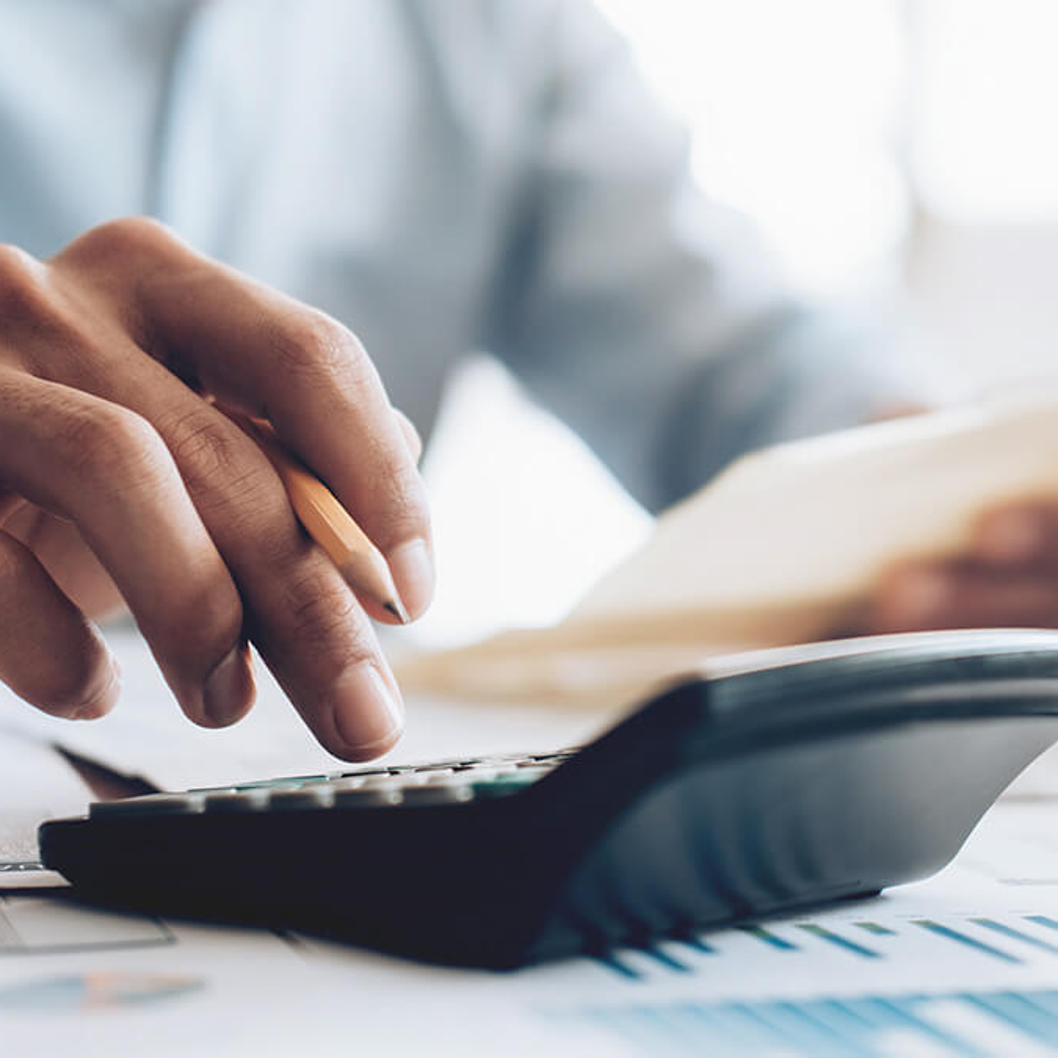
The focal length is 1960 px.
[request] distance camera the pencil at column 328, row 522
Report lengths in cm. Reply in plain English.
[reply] 35.1 centimetres or so.
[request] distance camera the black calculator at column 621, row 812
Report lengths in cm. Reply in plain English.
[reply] 26.9 centimetres or so.
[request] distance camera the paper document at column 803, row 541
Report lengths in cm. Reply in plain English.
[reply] 63.4 centimetres or so.
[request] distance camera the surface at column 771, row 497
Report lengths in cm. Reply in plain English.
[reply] 61.4 centimetres or so.
